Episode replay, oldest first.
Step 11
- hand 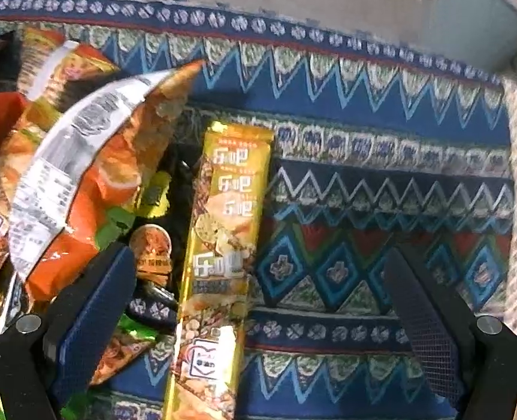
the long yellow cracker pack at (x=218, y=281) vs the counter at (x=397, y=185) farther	counter
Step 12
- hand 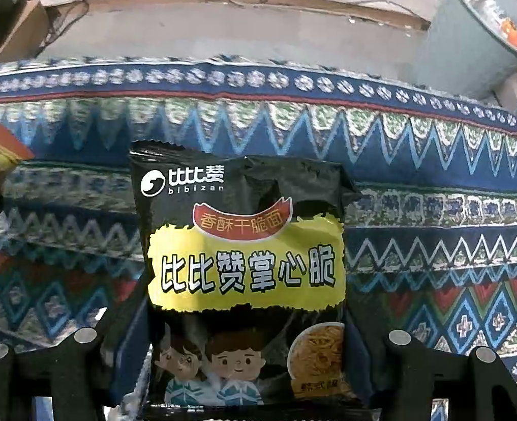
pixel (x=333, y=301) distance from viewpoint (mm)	91
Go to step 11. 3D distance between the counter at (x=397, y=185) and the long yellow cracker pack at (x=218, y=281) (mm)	133
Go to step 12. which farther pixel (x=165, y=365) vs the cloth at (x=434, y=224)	cloth at (x=434, y=224)
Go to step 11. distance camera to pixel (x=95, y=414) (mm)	204
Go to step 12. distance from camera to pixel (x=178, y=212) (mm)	100
